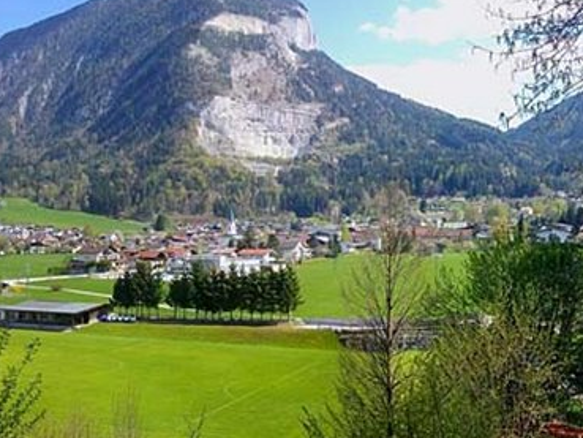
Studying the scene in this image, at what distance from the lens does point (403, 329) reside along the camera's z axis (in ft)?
41.2

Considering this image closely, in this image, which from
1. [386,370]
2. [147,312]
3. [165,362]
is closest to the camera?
[386,370]

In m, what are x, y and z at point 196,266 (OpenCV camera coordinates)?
(-8.63, 4.31, 71.40)

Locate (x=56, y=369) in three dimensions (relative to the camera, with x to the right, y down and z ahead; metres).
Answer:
(-14.14, 9.04, 46.23)

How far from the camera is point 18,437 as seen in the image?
7.43 meters

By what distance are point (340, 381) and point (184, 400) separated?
27285 mm

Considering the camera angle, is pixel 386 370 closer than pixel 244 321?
Yes

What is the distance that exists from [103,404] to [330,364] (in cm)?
1684

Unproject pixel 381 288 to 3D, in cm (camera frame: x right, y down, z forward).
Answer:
(146, 115, 1317)

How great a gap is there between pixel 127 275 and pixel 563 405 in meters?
54.2

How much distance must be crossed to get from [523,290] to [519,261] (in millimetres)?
2088

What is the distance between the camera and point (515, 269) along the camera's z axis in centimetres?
2909

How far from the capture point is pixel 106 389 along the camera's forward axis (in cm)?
4075

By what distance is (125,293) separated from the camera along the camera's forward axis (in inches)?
2922

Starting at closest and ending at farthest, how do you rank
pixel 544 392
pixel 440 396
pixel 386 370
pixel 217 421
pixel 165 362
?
pixel 440 396, pixel 386 370, pixel 544 392, pixel 217 421, pixel 165 362

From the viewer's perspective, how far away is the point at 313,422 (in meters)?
8.41

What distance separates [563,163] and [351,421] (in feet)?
11.0

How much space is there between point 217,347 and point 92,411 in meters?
21.3

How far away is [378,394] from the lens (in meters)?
10.5

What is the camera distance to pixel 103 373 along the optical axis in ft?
149

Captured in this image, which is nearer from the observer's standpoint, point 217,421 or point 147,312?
point 217,421

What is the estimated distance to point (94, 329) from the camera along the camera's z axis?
219 ft

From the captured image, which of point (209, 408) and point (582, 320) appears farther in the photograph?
point (209, 408)
